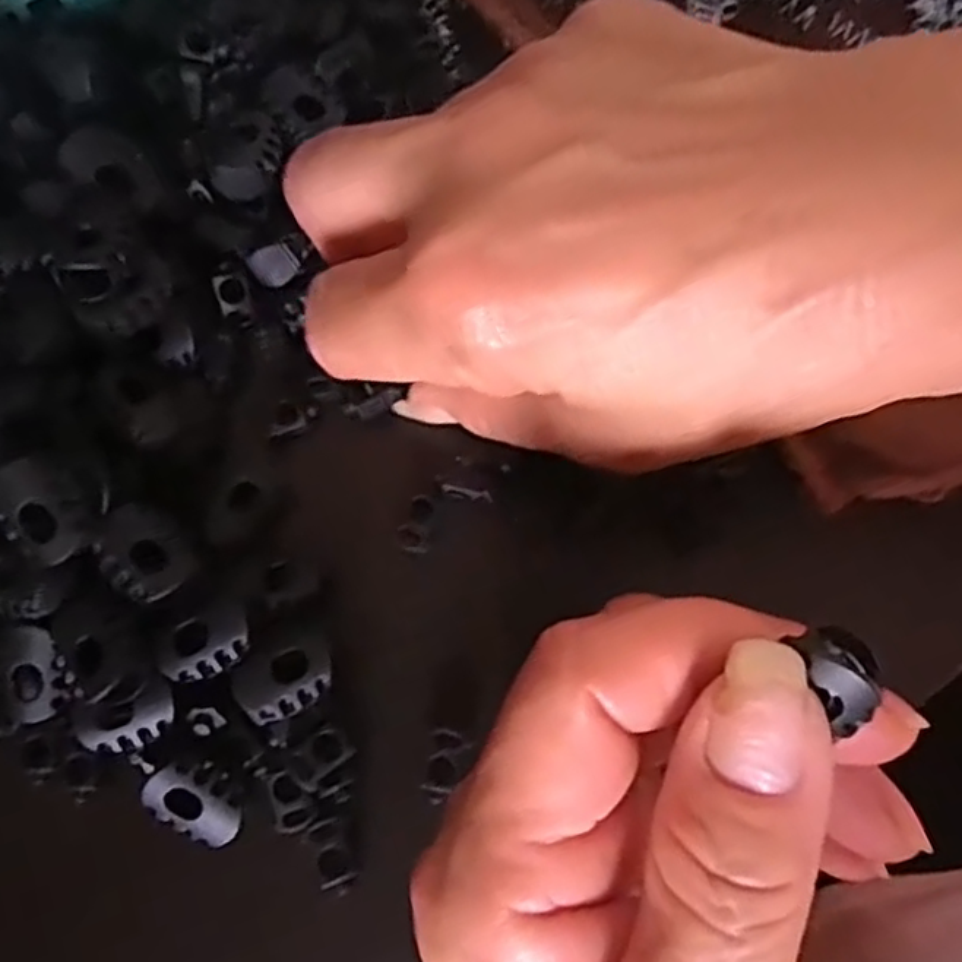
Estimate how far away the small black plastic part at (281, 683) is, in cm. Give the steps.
Endpoints: (238, 705), (328, 645)
True span ≈ 2.3 cm
Span in pixels = sqrt((328 - 238)^2 + (705 - 645)^2) = 108 px
Focal length ≈ 890 px
Distance from the camera = focal length * true span / span in pixels = 890 * 2.3 / 108 = 19.0 cm
